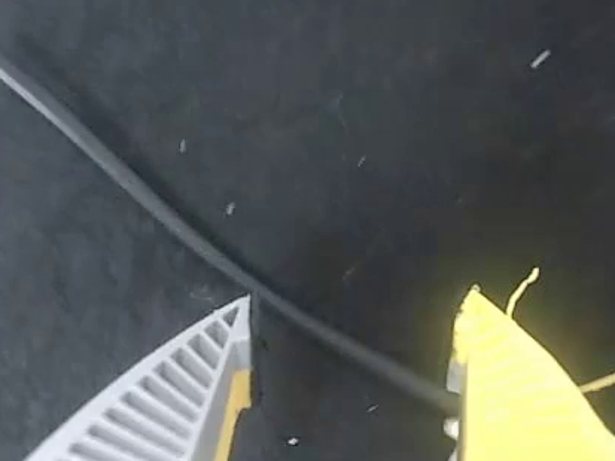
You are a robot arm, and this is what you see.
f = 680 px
Camera distance of point [300, 277]? Roughly is fine. Tell me briefly. Somewhere near 6 inches.
In three-dimensional space, how far apart are point [408, 354] and point [37, 341]? Roughly is fine. Tell me briefly. About 3 inches, straight-line.
From the camera's point of view, is point [539, 415] or point [152, 143] farther away? Answer in a sentence. My answer is point [152, 143].
